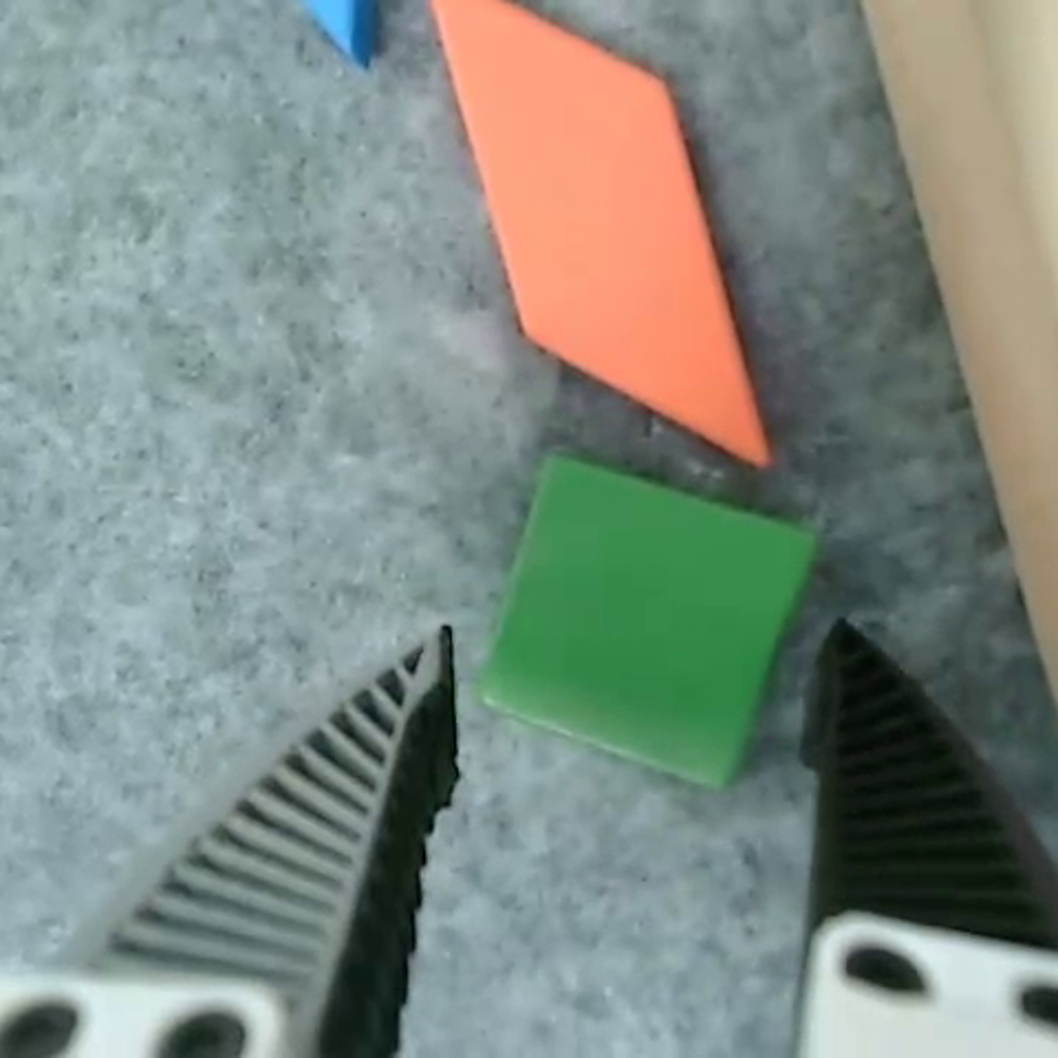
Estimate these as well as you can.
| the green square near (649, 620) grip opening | 3.5 centimetres. |
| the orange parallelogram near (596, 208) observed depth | 12.3 centimetres. |
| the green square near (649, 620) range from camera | 12.6 centimetres. |
